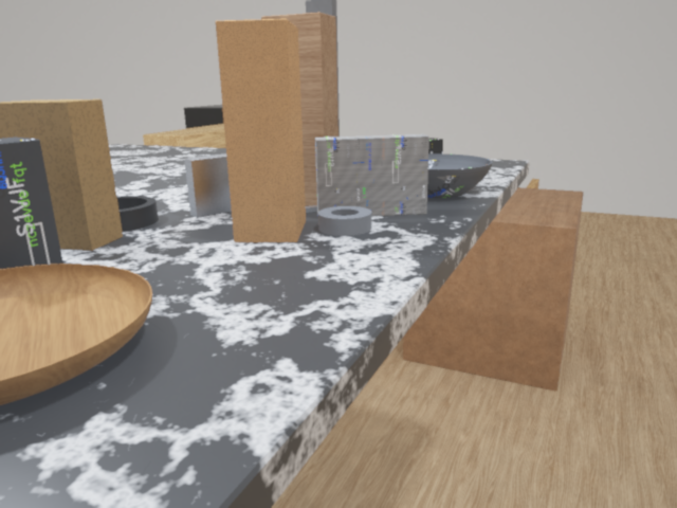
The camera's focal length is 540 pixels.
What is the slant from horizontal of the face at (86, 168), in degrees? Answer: 90
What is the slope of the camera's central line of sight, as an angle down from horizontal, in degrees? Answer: 18
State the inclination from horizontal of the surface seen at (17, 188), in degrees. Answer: 90
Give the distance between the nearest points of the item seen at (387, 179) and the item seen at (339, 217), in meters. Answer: 0.02
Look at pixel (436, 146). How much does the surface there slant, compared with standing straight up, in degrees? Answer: 0
